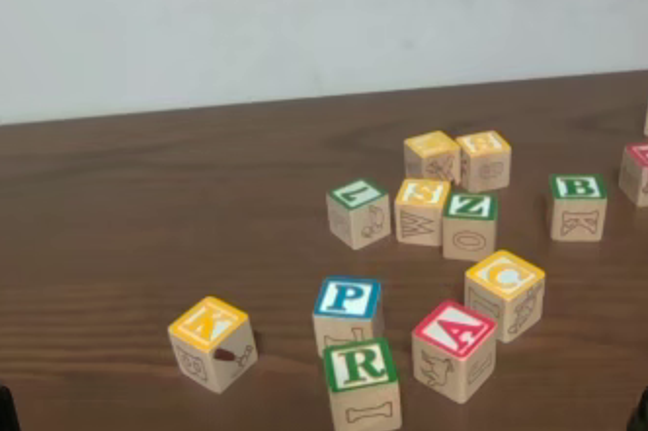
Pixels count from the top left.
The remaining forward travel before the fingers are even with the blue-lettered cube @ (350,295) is 8 in.
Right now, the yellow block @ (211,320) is 9 in from the gripper tips.
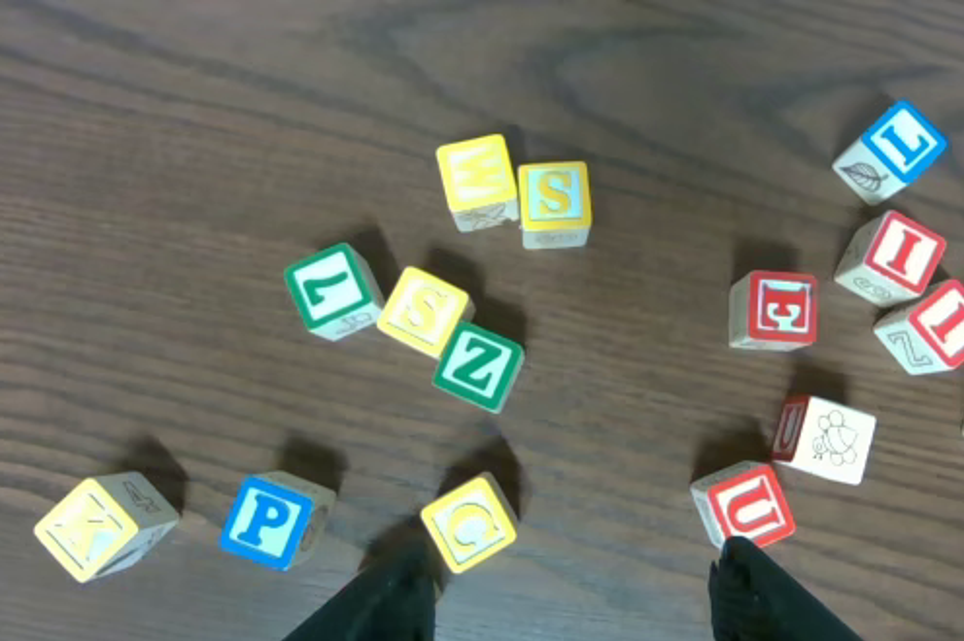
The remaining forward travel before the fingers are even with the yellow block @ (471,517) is 5 in.
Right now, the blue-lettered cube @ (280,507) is 8 in from the gripper tips.
